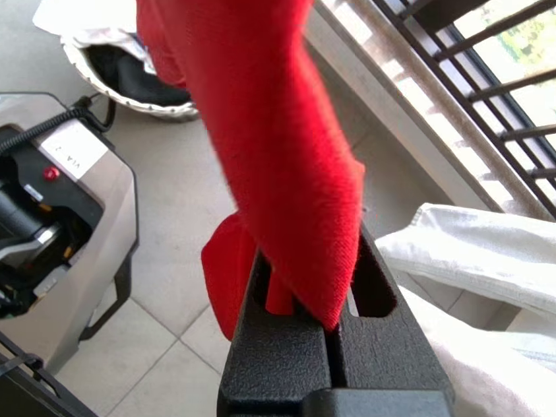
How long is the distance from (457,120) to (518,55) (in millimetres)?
191

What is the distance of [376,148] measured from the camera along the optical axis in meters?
1.18

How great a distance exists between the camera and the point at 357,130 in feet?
3.83

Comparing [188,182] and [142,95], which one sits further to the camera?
[188,182]

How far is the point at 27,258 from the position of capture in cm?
91.4

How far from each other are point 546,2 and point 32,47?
115.7 centimetres

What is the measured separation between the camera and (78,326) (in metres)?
0.92

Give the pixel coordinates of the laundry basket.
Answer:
[159, 113]

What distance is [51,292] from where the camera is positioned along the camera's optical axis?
2.965 ft

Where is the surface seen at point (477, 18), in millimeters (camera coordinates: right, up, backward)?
(402, 385, -861)

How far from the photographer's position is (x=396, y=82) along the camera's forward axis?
3.313 feet

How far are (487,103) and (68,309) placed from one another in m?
1.02

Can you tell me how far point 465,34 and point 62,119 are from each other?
86.5 cm

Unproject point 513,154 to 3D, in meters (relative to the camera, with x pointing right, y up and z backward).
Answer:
(0.538, 0.123, -0.986)

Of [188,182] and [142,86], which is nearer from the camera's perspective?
[142,86]

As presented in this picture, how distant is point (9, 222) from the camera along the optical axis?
2.975 feet

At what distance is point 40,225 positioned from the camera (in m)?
0.94
